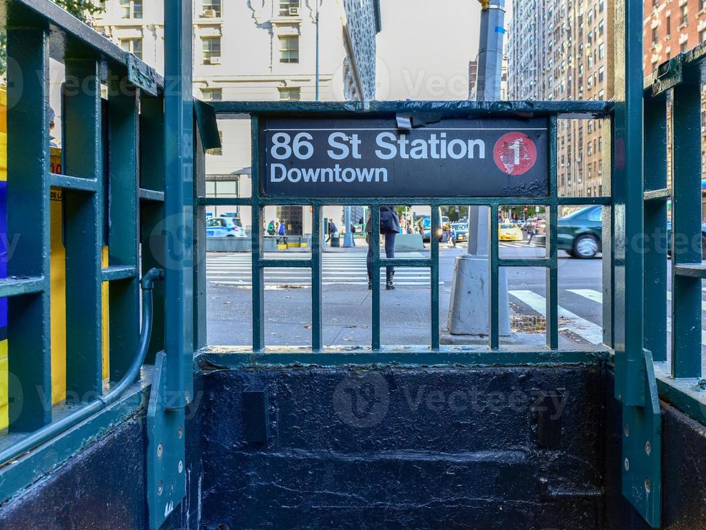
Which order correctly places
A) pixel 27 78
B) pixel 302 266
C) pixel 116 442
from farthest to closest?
pixel 302 266 → pixel 116 442 → pixel 27 78

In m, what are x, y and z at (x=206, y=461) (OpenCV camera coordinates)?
(-0.64, 0.87, 2.82)

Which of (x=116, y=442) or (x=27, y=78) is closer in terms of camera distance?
(x=27, y=78)

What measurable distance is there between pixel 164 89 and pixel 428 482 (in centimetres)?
200

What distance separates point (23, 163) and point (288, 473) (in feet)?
5.51

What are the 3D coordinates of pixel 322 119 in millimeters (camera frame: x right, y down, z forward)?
(-127, -635, 2732)

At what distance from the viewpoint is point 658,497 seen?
2.23m

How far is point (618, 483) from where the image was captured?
2.53 m

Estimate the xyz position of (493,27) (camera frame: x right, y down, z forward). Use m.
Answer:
(1.53, -2.58, 6.63)

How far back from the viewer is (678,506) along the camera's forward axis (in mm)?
2101

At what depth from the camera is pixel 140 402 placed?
2.36 m

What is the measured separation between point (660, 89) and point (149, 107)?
2094 mm

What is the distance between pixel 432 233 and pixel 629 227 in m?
0.79

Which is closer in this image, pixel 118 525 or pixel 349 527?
pixel 118 525

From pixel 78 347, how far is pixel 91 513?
0.53 meters

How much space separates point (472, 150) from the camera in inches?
106

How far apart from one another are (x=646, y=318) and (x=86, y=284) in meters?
2.18

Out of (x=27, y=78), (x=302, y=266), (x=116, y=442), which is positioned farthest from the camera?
(x=302, y=266)

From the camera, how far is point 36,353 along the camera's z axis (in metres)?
1.85

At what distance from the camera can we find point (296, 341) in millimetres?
5134

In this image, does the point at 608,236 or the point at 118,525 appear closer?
the point at 118,525

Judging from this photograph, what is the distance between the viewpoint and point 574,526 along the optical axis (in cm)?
273

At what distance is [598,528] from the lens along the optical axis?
107 inches
